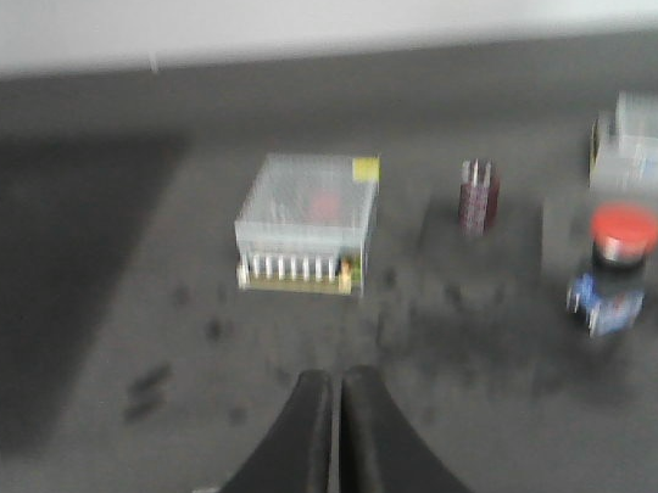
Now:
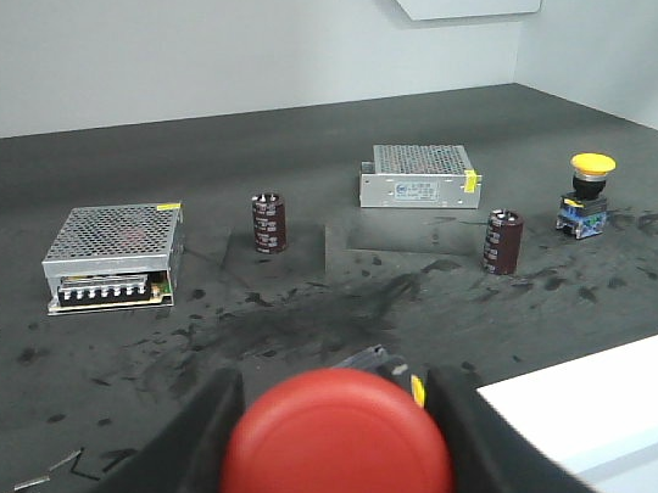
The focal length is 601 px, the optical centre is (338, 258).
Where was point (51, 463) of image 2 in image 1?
[229, 469]
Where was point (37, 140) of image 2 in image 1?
[239, 65]
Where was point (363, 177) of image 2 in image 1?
[601, 139]
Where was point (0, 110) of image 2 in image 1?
[207, 30]
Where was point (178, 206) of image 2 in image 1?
[375, 166]
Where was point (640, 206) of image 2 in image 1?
out of view
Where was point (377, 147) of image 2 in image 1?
[623, 96]
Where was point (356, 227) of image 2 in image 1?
[584, 209]
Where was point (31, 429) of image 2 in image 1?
[212, 425]
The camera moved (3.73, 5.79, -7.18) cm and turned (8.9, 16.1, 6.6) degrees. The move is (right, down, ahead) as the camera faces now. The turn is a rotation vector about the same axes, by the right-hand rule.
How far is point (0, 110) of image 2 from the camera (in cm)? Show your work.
Match in image 1: (207, 30)
Lens distortion: small
Corrected for the turn = (207, 30) rotated by (-8.9, -16.1, -6.6) degrees = (1, 140)
Shift in y = 140 - 110 = 30 px
Pixels from centre = 140 - 258 = -118 px
Depth = (focal length × move down - pixels from centre × move ahead) / shift = (601 × 5.79 - (-118) × (-7.18)) / 30 = (3479.79 - 847.24) / 30 = 2632.55 / 30 = 87.8 cm
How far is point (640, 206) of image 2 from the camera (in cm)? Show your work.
Match in image 1: out of view, so can't triangulate
Estimated depth ≈ 66.5 cm
